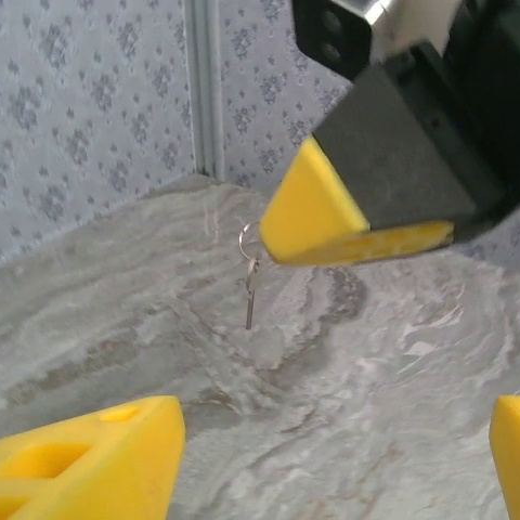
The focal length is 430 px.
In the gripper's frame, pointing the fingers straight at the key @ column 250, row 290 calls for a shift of 9.2cm to the left and 18.0cm down.
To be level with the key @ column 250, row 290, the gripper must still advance 36.1cm.
